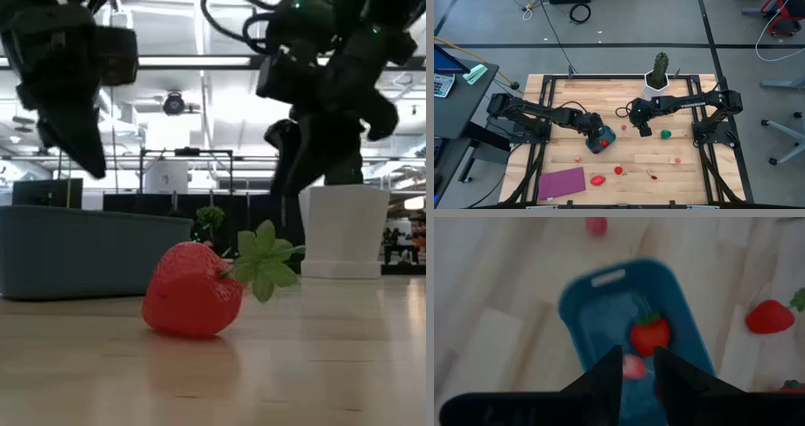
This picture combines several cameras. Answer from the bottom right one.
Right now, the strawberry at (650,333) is 7.9 cm from the gripper tips.
